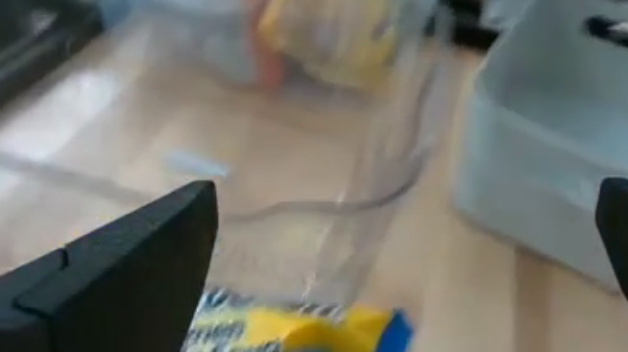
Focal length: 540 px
wrist-cam gripper alignment to the blue-and-yellow snack packet at (309, 351) (meters; positive means right and up): -0.027, -0.085
end effector approach offset of the blue-and-yellow snack packet at (309, 351) (meters): 0.046
